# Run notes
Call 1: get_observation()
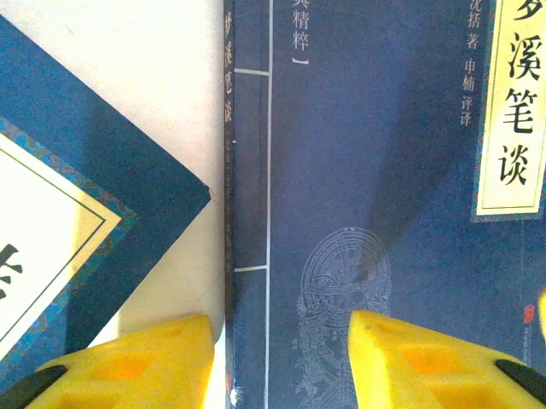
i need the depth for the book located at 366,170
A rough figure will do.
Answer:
10 centimetres.
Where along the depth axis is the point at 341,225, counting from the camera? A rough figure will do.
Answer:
Its depth is about 10 centimetres.
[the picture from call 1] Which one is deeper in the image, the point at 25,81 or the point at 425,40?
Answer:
The point at 425,40 is more distant.
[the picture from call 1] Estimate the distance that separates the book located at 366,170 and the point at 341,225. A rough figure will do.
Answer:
It's about 2 centimetres.
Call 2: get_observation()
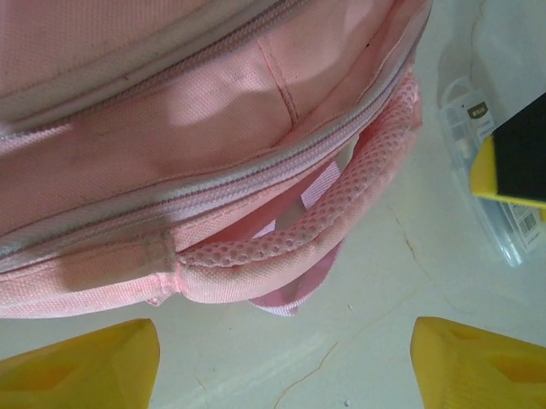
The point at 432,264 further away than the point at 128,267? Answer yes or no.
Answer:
yes
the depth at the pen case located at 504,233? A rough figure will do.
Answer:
It's roughly 26 centimetres from the lens.
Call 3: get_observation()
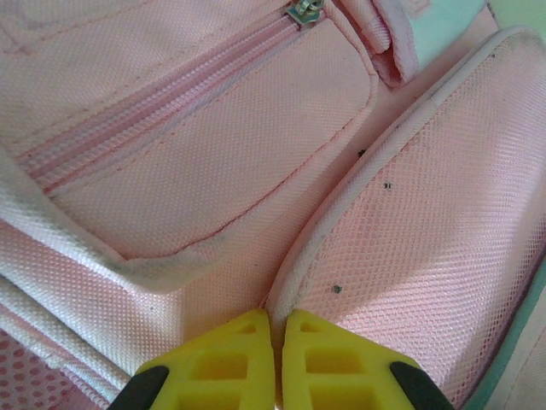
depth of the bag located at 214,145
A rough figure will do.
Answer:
Close to 9 centimetres.
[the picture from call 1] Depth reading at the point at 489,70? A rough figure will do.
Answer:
That's 11 centimetres.
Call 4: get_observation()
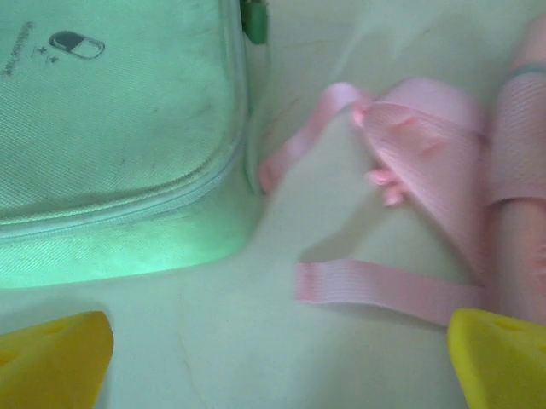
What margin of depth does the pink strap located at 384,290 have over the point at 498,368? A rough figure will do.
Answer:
By about 13 centimetres.
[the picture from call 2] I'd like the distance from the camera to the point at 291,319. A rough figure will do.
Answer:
The depth is 18 centimetres.
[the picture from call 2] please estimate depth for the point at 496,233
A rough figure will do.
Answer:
Looks like 26 centimetres.
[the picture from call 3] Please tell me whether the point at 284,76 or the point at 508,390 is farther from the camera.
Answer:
The point at 508,390.
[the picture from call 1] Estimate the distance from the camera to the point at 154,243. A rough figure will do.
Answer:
Roughly 8 centimetres from the viewpoint.
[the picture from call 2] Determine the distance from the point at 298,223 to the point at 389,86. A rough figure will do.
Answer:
Looks like 6 centimetres.
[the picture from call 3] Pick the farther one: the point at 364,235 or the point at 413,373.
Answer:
The point at 364,235 sits farther back.
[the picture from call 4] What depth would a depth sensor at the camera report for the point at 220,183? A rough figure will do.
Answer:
I'd estimate 16 centimetres.
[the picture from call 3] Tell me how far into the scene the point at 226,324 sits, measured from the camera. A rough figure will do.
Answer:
Looks like 8 centimetres.
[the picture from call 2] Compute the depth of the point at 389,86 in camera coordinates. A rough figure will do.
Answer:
The point at 389,86 sits about 13 centimetres away.
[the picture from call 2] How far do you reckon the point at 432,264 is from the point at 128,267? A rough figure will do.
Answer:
Best guess: 20 centimetres.
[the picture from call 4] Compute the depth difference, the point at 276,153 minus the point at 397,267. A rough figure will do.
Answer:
4 centimetres.
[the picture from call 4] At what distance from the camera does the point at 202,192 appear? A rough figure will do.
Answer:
Around 16 centimetres.
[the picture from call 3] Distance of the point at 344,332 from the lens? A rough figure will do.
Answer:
Its depth is about 8 centimetres.
